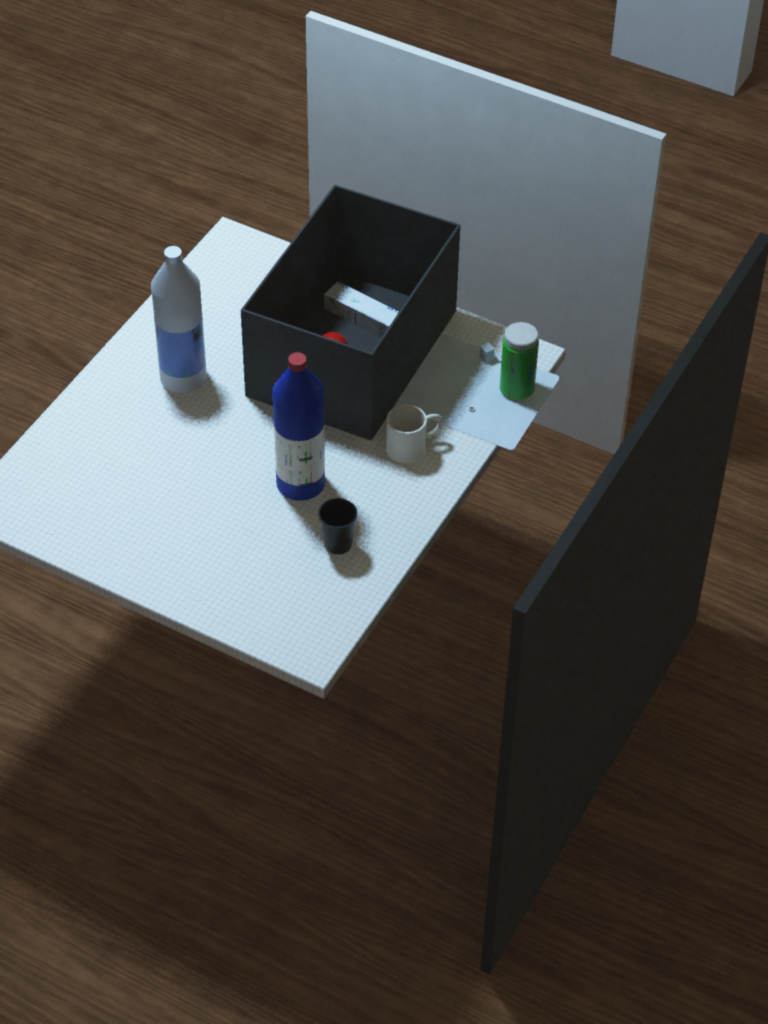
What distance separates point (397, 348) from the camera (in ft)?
12.606

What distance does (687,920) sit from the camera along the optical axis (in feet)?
12.992

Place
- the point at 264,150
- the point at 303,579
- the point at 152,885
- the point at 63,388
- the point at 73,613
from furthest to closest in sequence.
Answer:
the point at 264,150
the point at 63,388
the point at 73,613
the point at 152,885
the point at 303,579

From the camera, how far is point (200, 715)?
425.3 centimetres

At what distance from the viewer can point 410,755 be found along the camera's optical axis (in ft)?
13.765

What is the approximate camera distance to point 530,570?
4.509 m

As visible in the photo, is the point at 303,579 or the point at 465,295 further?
the point at 465,295

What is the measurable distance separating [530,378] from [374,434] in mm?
306

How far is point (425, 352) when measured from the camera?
401.4 cm

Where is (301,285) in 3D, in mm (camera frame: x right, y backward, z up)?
(-156, -4023, 427)

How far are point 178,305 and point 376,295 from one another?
0.493 metres

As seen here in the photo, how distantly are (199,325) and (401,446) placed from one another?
1.408 feet

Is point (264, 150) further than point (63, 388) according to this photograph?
Yes

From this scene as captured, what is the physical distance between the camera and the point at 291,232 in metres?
5.202

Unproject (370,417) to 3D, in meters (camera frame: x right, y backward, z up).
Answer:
(-0.024, -3.840, 0.170)

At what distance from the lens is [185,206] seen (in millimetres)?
5260

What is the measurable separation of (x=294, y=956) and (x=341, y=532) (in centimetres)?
82.3
